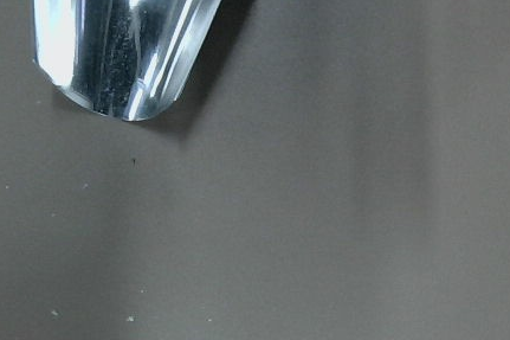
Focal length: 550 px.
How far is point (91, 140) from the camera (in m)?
0.275
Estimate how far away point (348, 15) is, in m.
0.274
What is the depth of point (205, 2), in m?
0.246
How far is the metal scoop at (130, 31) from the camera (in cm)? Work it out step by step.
Physical size ≈ 8.0 cm
Opposite edges: (34, 31), (207, 31)
Size in the image = 207 − 34 = 173 px
Depth = focal length × physical size ÷ size in the image = 550 × 8.0 ÷ 173 = 25.4 cm
